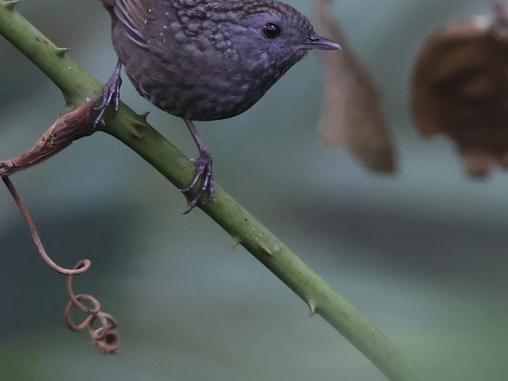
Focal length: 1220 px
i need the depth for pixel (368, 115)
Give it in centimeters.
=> 54.1 centimetres
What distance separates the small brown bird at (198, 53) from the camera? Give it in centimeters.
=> 42.4 centimetres
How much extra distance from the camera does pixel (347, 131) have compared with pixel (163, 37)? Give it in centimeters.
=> 9.9 centimetres
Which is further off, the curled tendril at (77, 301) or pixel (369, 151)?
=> Pixel (369, 151)
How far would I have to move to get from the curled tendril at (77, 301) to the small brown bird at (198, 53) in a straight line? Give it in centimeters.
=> 9.5 centimetres
